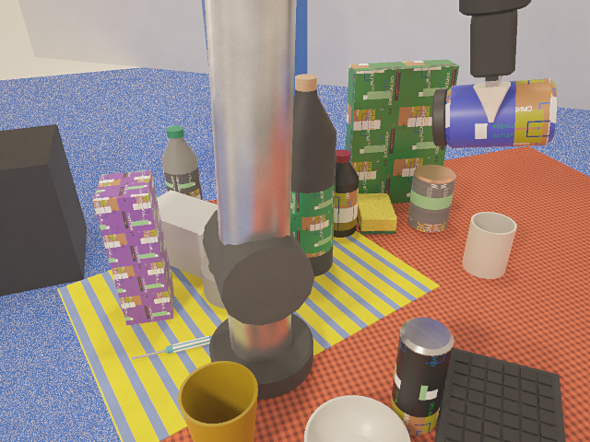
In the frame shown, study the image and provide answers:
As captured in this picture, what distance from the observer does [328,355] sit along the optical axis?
2.067ft

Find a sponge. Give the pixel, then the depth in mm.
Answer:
[375,214], 874 mm

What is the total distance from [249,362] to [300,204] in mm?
241

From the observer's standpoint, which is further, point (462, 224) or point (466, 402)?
point (462, 224)

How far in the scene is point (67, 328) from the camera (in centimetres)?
161.8

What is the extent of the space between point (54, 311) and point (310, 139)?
1428mm

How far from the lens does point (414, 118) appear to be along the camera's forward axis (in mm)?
886

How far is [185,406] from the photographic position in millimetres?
465

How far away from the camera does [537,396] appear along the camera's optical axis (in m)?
0.554

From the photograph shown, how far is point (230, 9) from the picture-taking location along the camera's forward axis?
0.375m

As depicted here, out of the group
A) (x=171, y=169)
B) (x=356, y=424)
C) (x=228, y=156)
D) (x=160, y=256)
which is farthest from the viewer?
(x=171, y=169)

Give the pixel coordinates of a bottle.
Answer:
(312, 175)

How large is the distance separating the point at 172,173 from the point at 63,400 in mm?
909

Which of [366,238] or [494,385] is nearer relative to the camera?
[494,385]

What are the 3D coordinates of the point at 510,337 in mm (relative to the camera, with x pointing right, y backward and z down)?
(296, -653, 160)

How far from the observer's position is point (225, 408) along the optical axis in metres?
0.515

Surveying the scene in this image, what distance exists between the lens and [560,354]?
0.625 meters

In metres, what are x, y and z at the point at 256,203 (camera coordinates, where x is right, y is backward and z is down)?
(-0.037, -0.461, -0.017)

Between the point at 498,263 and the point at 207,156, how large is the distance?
231.3 cm
